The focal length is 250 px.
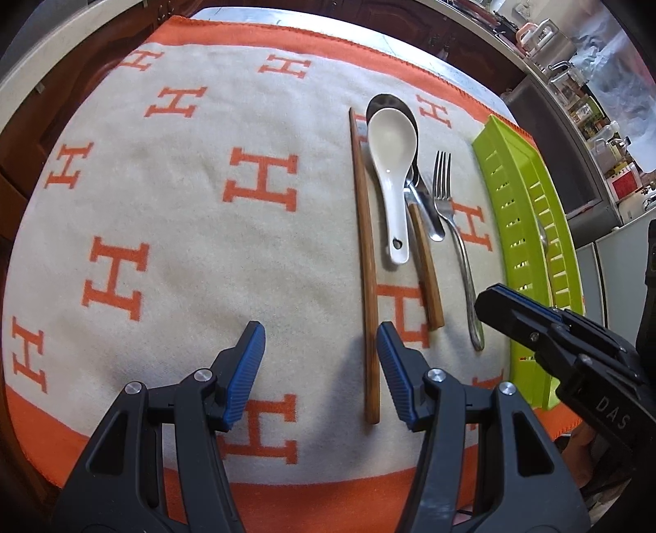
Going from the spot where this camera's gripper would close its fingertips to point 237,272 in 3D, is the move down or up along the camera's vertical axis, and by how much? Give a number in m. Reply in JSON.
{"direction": "up", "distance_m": 0.027}

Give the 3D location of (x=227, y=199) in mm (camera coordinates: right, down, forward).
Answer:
(-55, -34, 138)

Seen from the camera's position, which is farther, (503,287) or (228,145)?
(228,145)

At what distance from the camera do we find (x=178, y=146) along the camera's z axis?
0.14 metres

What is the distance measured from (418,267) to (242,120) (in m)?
0.16

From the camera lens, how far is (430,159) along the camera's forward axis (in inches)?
7.77

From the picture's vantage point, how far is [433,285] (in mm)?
147

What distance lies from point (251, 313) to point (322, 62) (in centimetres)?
25.4

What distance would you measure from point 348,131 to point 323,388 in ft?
0.59

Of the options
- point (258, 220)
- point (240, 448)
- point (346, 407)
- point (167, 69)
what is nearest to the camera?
point (240, 448)

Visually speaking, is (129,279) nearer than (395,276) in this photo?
Yes

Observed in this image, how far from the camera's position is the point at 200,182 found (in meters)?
0.14

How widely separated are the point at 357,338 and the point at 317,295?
0.107 ft

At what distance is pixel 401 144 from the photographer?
0.17 meters

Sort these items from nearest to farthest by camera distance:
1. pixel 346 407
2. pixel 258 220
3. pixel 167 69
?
1. pixel 346 407
2. pixel 258 220
3. pixel 167 69

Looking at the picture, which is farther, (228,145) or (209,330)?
(228,145)

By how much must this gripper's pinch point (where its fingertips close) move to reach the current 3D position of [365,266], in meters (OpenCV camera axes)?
(0.026, -0.030, 0.015)

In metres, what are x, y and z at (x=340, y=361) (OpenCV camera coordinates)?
(0.010, 0.055, 0.126)

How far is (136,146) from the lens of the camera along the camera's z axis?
131 millimetres

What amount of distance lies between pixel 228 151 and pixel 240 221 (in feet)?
0.17

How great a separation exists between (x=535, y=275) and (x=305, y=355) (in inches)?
7.30

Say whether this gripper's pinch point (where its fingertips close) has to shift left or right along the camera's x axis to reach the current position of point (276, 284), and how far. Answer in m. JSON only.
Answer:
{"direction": "left", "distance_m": 0.024}

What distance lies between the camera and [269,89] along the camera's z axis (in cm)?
17.6

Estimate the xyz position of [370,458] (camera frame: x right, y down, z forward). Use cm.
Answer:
(2.9, 11.7, 11.0)

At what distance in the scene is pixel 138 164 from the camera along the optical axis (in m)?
0.13

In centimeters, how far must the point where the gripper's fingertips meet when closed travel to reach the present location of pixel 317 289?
1.9

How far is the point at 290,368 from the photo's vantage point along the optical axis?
119 millimetres
